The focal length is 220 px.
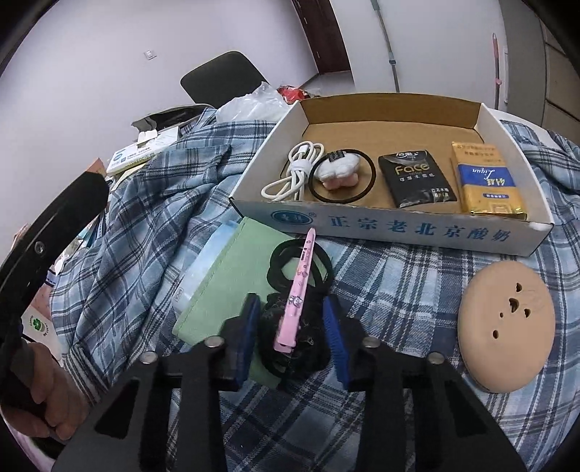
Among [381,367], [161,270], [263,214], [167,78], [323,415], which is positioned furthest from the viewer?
[167,78]

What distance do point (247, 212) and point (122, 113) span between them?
5.131 feet

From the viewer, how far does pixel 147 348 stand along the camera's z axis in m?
0.151

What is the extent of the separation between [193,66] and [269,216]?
2019 mm

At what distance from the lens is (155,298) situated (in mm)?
185

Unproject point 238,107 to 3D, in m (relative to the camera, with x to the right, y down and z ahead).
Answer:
(-0.080, -0.214, 0.300)

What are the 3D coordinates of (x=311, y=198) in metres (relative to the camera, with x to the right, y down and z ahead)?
(0.020, -0.038, 0.185)

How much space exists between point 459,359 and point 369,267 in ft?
0.281

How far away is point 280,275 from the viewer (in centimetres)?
13.0

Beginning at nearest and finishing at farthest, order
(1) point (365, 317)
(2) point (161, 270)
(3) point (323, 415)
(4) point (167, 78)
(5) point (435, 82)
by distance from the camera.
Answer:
(3) point (323, 415) < (1) point (365, 317) < (2) point (161, 270) < (5) point (435, 82) < (4) point (167, 78)

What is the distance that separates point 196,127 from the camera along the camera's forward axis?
0.358m

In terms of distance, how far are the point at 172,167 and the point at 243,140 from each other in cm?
9.9

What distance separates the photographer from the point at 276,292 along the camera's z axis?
0.416 feet

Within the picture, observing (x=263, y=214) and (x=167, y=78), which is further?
(x=167, y=78)

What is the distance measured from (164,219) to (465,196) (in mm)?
285

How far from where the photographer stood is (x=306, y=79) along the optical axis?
283.6 cm

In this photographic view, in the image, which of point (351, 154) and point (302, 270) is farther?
point (351, 154)

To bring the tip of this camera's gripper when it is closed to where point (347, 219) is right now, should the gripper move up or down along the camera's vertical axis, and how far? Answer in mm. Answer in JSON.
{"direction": "up", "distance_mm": 51}

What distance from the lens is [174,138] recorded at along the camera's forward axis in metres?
0.366

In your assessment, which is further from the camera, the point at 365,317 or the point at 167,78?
the point at 167,78

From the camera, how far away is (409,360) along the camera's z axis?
0.209 ft

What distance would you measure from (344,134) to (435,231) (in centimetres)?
16.9

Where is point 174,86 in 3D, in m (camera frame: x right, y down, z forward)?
(-0.884, -1.206, 1.248)

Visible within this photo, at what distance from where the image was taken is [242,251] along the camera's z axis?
139 mm

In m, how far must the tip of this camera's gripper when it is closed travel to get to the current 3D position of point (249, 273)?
0.031

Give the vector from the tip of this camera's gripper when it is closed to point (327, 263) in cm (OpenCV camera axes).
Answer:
(2.4, -2.3, 1.6)

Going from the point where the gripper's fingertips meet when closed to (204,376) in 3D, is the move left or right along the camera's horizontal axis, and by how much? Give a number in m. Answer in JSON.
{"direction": "left", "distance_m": 0.027}
